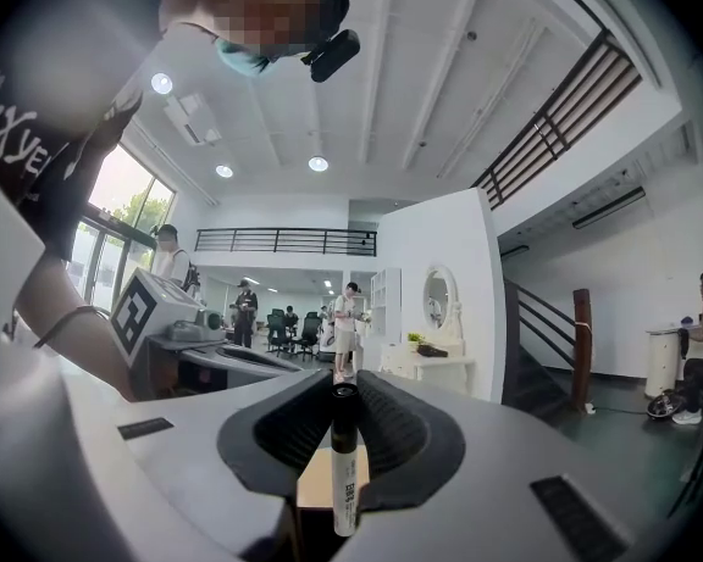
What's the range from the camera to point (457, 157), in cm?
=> 473.0
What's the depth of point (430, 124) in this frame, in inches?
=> 159.9
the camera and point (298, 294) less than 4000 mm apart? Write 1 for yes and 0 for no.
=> 0
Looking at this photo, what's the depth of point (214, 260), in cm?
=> 543.4
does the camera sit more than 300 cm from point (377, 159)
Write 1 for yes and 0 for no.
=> 1
